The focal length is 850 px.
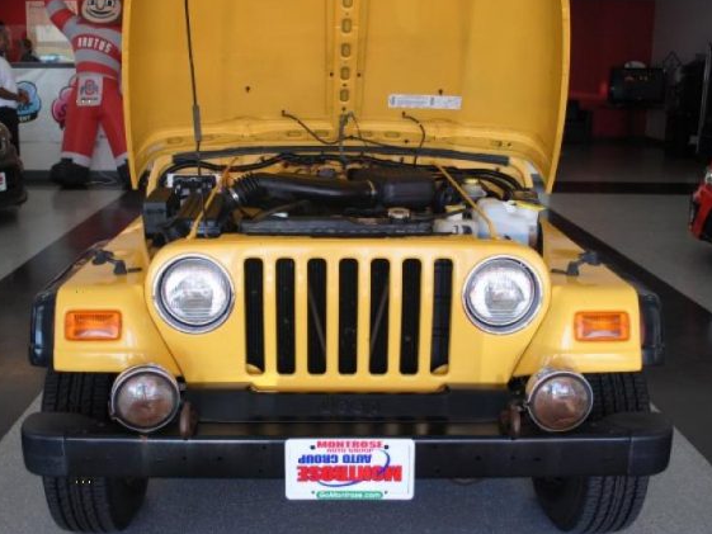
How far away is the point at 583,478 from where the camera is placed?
2.72m

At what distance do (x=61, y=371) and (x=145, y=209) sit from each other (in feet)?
2.25

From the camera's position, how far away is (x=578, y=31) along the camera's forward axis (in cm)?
1842

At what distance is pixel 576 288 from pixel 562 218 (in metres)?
6.23

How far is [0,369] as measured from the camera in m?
4.28

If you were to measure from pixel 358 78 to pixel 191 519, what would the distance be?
1.99 m

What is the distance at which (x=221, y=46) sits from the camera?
3674 mm

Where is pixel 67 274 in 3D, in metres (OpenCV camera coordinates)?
(-0.92, 0.02, 2.70)

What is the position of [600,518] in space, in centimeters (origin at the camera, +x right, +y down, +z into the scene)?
(78, 80, 278)

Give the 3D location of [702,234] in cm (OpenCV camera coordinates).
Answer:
(257, -25, 638)

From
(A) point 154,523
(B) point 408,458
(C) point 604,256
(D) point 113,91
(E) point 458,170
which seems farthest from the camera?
(D) point 113,91

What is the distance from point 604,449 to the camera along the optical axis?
2319 millimetres

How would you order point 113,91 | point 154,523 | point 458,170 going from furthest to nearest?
point 113,91 → point 458,170 → point 154,523

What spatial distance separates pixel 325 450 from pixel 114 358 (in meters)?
0.67

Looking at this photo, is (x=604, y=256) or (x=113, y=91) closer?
(x=604, y=256)

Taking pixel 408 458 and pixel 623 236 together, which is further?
pixel 623 236

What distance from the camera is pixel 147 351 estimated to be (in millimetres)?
2450

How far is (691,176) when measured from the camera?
12120 millimetres

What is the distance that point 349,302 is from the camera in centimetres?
246

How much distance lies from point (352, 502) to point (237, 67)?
192 cm

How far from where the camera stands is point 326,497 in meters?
2.35

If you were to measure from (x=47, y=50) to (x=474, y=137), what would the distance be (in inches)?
336
